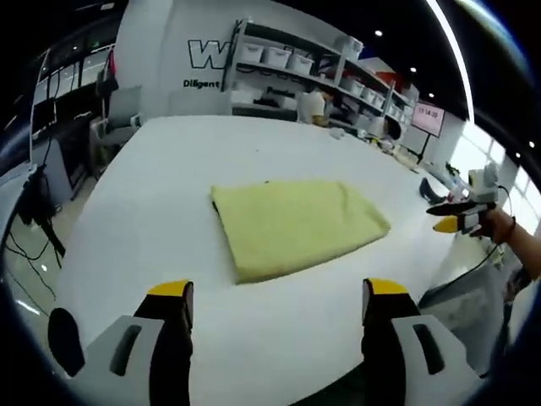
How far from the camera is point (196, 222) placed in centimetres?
28.2

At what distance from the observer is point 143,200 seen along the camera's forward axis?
0.945ft

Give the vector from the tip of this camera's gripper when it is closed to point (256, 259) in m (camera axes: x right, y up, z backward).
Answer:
(-0.023, -0.028, -0.117)

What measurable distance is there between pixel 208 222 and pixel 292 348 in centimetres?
23.2

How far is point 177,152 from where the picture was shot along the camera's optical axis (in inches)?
18.57

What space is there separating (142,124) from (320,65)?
3.014 metres

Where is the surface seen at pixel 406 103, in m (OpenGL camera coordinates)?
(3.264, 2.462, -3.031)

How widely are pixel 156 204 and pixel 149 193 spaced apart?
0.047 m

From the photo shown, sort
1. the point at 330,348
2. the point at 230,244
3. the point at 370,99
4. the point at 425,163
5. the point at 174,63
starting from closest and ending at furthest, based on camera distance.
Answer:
the point at 330,348, the point at 230,244, the point at 174,63, the point at 425,163, the point at 370,99

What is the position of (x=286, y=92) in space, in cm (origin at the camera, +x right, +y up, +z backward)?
(19.4, 185.4, -260.8)

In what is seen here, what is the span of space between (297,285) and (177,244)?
186 millimetres

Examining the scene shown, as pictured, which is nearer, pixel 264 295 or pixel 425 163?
pixel 264 295

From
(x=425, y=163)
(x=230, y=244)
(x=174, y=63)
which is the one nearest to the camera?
(x=230, y=244)

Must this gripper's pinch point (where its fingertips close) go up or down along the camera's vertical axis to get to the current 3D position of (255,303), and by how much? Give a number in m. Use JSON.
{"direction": "down", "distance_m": 0.075}

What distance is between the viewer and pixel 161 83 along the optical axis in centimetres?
165.8

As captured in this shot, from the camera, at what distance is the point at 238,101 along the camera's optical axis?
6.090 feet

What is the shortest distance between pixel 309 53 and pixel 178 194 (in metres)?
3.369

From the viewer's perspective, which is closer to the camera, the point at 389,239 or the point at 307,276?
the point at 307,276

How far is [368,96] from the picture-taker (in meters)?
2.548

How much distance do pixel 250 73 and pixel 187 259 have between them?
9.269 feet

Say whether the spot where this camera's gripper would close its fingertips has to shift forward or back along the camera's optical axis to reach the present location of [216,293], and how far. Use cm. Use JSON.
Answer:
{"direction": "forward", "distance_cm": 7.3}

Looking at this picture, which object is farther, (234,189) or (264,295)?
(234,189)

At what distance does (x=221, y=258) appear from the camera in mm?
241

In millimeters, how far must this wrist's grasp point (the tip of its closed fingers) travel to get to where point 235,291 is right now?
113

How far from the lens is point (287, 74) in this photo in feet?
7.663

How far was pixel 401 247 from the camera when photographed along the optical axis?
33.7 centimetres

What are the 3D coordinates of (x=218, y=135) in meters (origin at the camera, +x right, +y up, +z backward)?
(-0.220, 0.263, -0.646)
